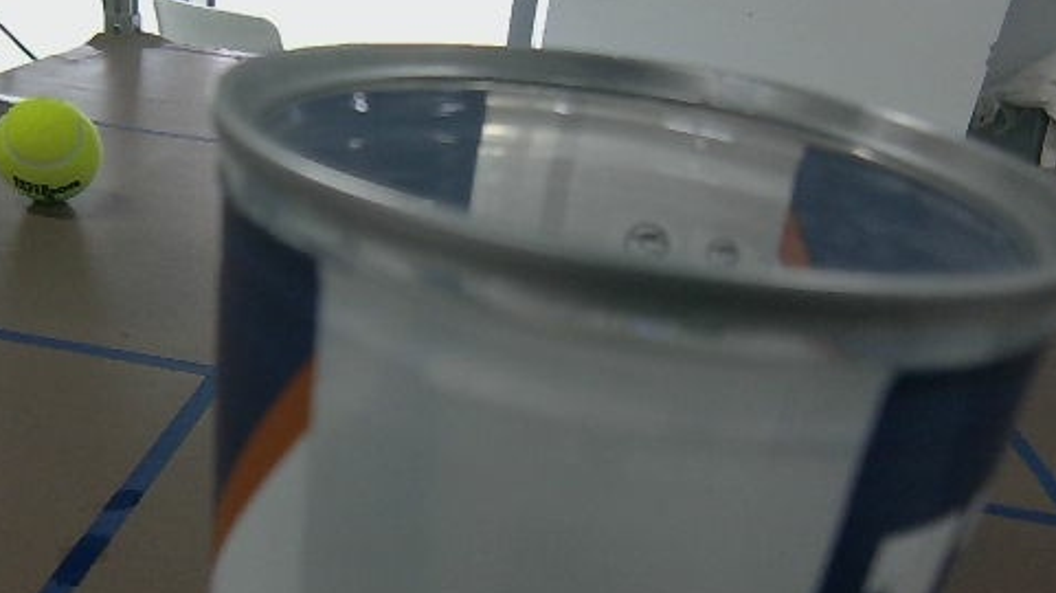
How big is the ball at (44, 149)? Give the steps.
Physical size ≈ 6.5 cm
Edges: (10, 184), (82, 113)
Size in pixels = √((82 - 10)² + (184 - 113)²) = 101 px
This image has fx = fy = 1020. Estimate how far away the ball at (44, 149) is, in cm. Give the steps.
Depth = focal length × physical size / size in pixels = 1020 × 6.5 / 101 = 65.6 cm
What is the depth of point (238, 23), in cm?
189.4
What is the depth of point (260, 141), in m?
0.117
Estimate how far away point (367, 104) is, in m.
0.174
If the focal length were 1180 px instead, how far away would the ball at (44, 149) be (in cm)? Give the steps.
Depth = focal length × physical size / size in pixels = 1180 × 6.5 / 101 = 75.9 cm
